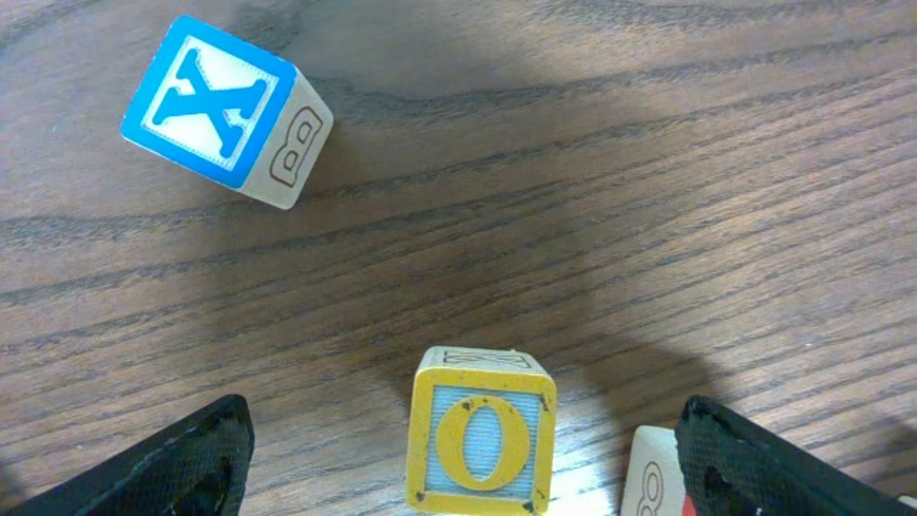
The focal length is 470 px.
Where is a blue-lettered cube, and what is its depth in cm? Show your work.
Location: (227, 109)
Endpoints: (203, 174), (262, 50)
Span in the image = √((262 − 203)² + (174 − 50)²) = 137 px
Real span ≈ 3.0 cm
Depth = focal length × real span ÷ span in the image = 470 × 3.0 ÷ 137 = 10.3 cm
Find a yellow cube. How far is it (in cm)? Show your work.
Location: (485, 392)
Endpoints: (410, 427), (553, 437)
Span in the image = √((553 − 410)² + (437 − 427)²) = 143 px
Real span ≈ 3.0 cm
Depth = focal length × real span ÷ span in the image = 470 × 3.0 ÷ 143 = 9.9 cm
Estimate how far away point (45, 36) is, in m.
0.134
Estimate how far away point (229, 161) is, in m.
0.101
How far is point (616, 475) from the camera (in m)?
0.129
